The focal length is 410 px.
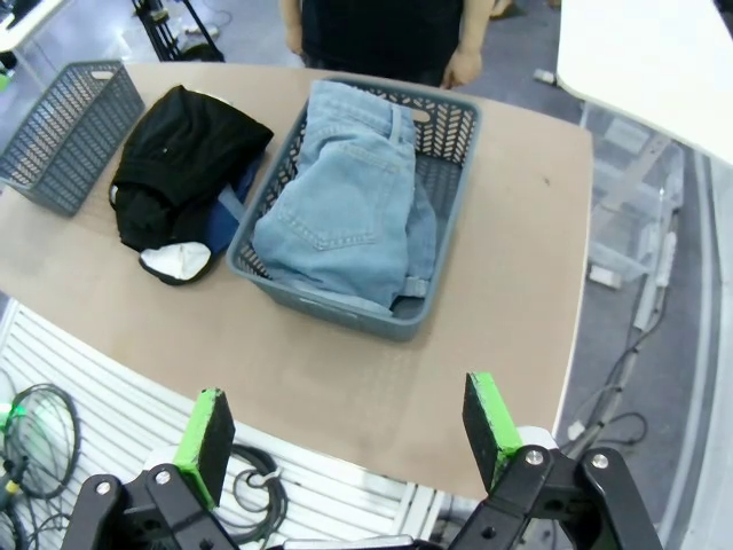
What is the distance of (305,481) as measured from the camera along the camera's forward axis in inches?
23.20

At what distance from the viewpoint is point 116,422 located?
25.13 inches

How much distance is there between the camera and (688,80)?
2.181 ft

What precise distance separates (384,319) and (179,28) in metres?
2.733

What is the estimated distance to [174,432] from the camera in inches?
24.71

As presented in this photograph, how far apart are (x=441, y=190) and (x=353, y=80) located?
19.8 centimetres

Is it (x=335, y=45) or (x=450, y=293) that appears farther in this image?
(x=335, y=45)

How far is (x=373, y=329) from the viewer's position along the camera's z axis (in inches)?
18.71

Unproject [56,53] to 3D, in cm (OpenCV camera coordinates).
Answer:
(-245.5, -184.0, 224.8)

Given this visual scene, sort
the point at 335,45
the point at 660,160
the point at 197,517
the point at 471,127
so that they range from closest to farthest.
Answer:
the point at 197,517 < the point at 471,127 < the point at 335,45 < the point at 660,160

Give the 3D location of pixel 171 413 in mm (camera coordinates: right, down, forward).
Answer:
(-334, 221, 639)

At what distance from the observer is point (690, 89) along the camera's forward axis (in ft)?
2.144

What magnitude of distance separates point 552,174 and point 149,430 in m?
0.791

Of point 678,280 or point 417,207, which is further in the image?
point 678,280

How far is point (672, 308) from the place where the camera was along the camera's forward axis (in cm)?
135.6

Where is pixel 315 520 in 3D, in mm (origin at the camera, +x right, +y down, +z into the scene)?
(-77, 364, 567)

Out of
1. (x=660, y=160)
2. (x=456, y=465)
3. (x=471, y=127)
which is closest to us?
(x=456, y=465)

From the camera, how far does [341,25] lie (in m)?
0.734

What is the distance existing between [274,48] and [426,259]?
204.1cm

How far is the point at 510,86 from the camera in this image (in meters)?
1.798

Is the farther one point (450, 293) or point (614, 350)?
point (614, 350)

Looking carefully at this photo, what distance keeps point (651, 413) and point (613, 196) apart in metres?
0.838

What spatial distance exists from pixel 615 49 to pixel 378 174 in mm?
709
